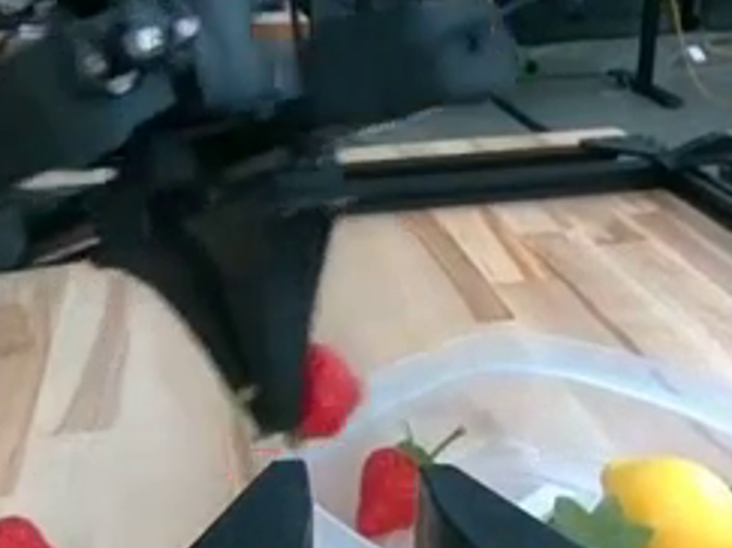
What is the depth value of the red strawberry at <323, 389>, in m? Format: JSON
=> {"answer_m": 0.318}
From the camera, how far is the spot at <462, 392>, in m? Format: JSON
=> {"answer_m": 0.421}
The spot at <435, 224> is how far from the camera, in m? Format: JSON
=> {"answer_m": 0.707}
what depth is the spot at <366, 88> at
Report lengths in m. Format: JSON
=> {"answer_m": 0.252}
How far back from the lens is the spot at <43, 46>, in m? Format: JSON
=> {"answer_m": 0.234}
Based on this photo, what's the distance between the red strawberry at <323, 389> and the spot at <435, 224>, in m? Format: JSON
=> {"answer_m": 0.400}
